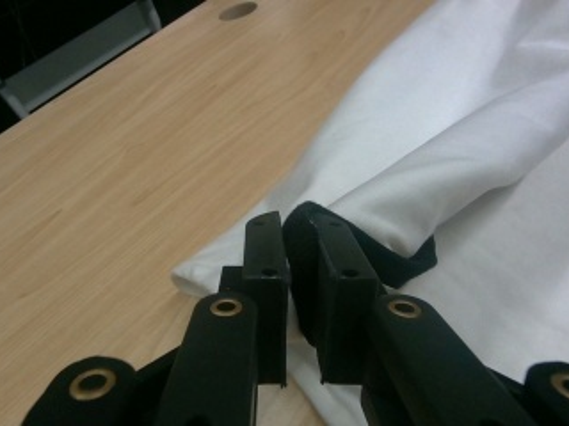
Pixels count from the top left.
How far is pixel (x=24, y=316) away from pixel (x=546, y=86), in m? Approximately 0.303 m.
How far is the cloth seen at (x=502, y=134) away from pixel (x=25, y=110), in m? Approximately 1.845 m.
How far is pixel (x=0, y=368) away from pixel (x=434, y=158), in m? Approximately 0.244 m.
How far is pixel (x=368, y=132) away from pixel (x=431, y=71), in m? Approximately 0.054 m.
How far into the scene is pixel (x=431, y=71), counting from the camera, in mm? The depth is 211 mm.
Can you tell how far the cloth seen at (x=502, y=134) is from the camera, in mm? About 173 mm.
